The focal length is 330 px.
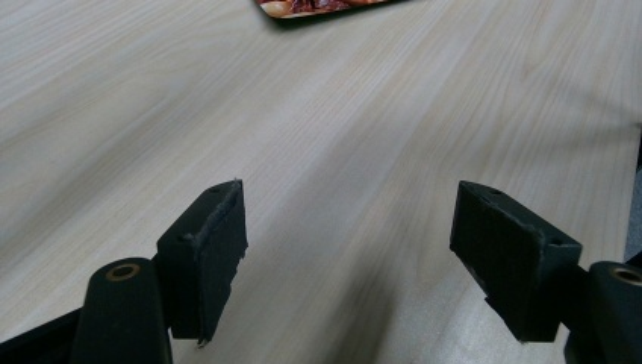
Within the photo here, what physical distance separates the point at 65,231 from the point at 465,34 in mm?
252

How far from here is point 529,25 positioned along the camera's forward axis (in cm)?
23.0

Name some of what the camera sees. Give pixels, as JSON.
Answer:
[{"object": "red snack packet", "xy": [318, 5]}]

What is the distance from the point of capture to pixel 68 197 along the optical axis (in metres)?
0.145

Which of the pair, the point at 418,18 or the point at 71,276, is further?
the point at 418,18

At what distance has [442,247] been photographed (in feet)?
0.461

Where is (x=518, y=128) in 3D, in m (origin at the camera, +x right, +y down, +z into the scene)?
(0.108, -0.030, 0.179)

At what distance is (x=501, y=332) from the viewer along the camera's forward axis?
0.124 meters

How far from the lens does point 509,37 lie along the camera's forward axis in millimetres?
221

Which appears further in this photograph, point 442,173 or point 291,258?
point 442,173

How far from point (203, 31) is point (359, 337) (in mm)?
198

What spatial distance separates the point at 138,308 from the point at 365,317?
89 millimetres

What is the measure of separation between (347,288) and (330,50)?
0.474 ft

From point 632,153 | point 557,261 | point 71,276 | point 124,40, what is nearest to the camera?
point 557,261

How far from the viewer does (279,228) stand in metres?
0.142

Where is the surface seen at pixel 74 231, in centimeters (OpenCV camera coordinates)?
(-10.3, 2.1, 13.7)

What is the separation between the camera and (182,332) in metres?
0.072

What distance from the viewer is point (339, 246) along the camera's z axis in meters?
0.139
